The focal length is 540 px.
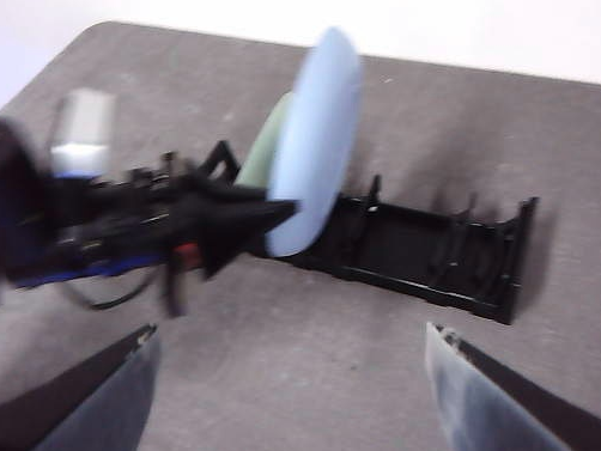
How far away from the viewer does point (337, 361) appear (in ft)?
1.914

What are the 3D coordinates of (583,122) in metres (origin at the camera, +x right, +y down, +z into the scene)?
(0.385, -0.140, 0.738)

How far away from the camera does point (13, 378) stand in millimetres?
635

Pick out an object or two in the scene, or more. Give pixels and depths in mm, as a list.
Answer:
- blue plate (316, 142): 426 mm
- rack (437, 250): 635 mm

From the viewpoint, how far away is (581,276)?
600mm

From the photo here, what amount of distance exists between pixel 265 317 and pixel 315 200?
0.228 metres

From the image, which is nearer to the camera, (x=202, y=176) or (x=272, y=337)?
(x=202, y=176)

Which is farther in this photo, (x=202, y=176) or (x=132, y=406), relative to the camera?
(x=202, y=176)

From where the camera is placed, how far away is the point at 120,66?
3.297 feet

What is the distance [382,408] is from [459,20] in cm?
57.3

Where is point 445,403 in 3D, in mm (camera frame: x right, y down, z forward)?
(32, 40, 120)

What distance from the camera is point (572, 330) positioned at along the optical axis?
0.563 meters

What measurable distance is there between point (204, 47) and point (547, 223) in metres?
0.676

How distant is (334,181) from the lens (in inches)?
18.77

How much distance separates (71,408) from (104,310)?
62.8 centimetres

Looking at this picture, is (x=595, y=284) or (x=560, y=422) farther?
(x=595, y=284)

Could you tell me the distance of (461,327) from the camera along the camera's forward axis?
1.921ft

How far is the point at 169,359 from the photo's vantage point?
0.618 metres
